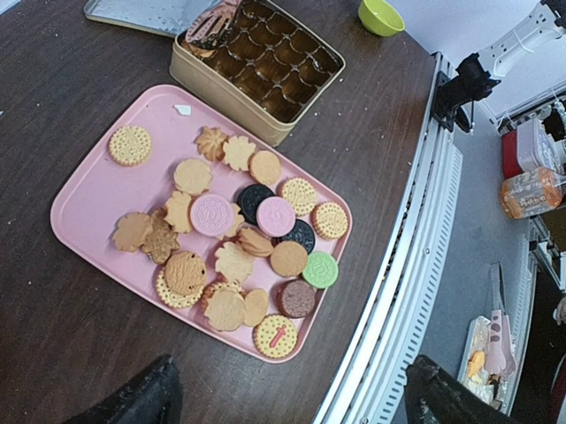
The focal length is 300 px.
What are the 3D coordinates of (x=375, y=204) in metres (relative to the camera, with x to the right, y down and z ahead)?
(0.123, -0.023, 0.422)

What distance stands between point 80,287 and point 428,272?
1.546 feet

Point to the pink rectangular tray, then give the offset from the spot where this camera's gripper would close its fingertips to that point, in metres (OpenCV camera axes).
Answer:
[88, 203], offset (-0.208, -0.070, 0.165)

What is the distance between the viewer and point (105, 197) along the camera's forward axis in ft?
0.878

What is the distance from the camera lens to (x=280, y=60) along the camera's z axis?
0.354 meters

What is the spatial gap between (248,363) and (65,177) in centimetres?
28.3

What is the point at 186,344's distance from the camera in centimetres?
27.3

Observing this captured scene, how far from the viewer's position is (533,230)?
2.264 feet

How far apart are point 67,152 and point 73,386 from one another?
24.7 cm

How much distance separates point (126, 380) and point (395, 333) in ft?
1.134

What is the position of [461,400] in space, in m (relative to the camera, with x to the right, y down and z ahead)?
(0.045, 0.047, 0.060)

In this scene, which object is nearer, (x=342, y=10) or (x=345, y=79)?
(x=345, y=79)

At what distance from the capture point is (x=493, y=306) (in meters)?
0.490

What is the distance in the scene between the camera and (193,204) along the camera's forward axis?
0.953 feet

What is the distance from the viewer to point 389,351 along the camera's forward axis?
37.3cm

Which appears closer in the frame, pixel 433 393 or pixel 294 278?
pixel 433 393

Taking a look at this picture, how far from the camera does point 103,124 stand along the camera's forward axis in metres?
0.283

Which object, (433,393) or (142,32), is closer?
(433,393)

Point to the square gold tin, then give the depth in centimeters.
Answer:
[221,93], 31.6 centimeters
